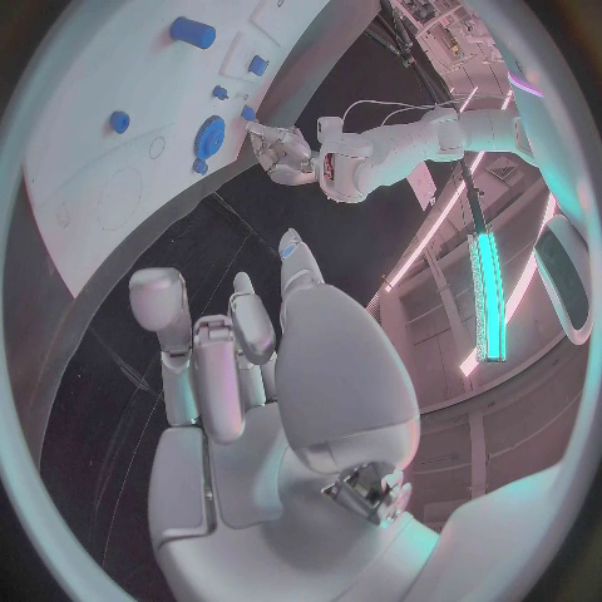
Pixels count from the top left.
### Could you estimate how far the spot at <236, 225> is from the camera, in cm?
~96.2 centimetres

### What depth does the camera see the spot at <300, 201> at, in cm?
~98.7 centimetres

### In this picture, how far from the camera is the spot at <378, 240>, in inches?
~43.2 inches

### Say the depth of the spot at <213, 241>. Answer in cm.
~84.9 centimetres

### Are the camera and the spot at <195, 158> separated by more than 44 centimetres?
No

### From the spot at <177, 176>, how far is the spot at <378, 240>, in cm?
~120.4 centimetres

